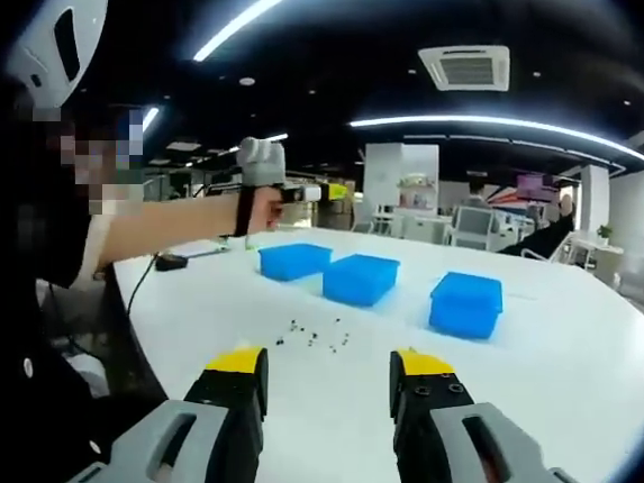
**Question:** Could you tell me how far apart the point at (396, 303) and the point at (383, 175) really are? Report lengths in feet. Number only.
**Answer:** 14

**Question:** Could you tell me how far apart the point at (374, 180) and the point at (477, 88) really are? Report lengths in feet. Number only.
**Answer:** 9

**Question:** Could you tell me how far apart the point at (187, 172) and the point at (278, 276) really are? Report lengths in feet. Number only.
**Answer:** 17

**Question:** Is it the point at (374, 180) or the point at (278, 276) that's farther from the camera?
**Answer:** point at (374, 180)

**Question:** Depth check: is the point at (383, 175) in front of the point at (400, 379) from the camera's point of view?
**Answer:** no

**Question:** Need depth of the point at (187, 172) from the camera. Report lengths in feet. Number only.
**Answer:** 14

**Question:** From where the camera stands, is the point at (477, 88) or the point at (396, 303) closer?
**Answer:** point at (396, 303)

